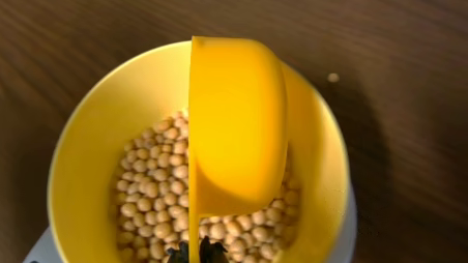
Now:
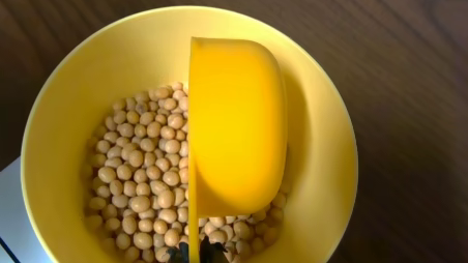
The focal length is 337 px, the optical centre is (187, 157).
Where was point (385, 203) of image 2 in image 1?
[417, 173]
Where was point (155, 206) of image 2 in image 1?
[177, 229]
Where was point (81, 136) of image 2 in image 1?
[101, 181]
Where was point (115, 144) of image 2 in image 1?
[133, 181]
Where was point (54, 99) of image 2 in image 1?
[69, 157]
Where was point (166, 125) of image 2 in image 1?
[173, 153]
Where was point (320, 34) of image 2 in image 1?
[310, 24]
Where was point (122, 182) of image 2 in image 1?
[144, 214]
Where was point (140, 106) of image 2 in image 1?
[148, 142]
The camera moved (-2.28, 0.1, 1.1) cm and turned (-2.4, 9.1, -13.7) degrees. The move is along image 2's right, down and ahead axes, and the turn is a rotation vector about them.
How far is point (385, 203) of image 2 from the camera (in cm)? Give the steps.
In image 1: (417, 173)
Lens distortion: small
Without the rotation = (417, 173) rotated by (2.4, -9.1, 13.7) degrees = (338, 201)
Disparity in x = 338 − 385 = -47 px
Pixels from centre = 338 − 187 = 151 px
Depth = (focal length × move right − pixels from centre × move ahead) ÷ disparity = (337 × (-2.28) − 151 × 1.1) ÷ (-47) = (-768.36 − 166.1) ÷ (-47) = -934.46 ÷ (-47) = 19.9 cm
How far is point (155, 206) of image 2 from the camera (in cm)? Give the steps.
In image 1: (177, 229)
Lens distortion: small
Without the rotation = (177, 229) rotated by (2.4, -9.1, 13.7) degrees = (108, 205)
Disparity in x = 108 − 155 = -47 px
Pixels from centre = 108 − 187 = -79 px
Depth = (focal length × move right − pixels from centre × move ahead) ÷ disparity = (337 × (-2.28) − (-79) × 1.1) ÷ (-47) = (-768.36 − (-86.9)) ÷ (-47) = -681.46 ÷ (-47) = 14.5 cm
